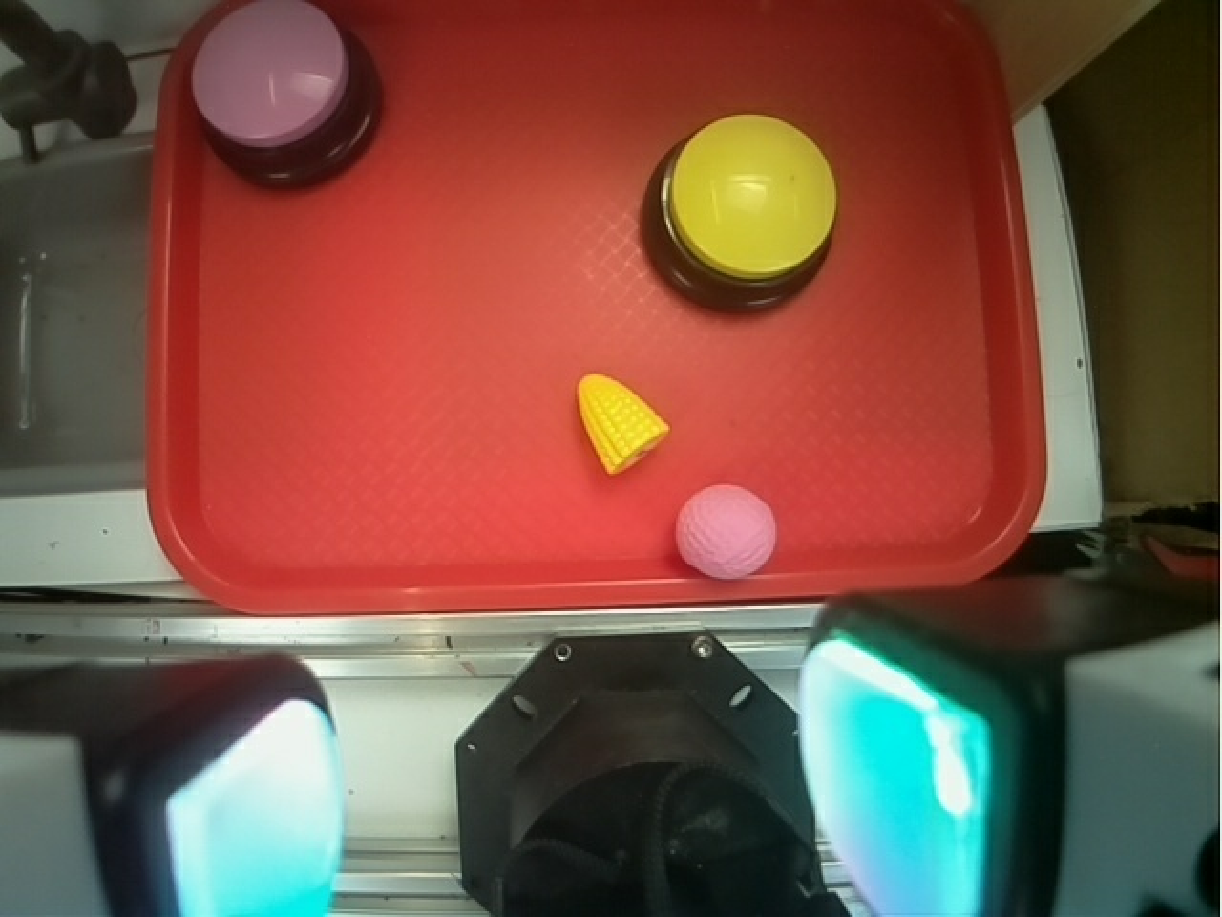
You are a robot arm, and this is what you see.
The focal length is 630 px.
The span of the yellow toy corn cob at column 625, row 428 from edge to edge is 2.8 centimeters.
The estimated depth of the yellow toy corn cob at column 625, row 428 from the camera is 26.9 centimeters.
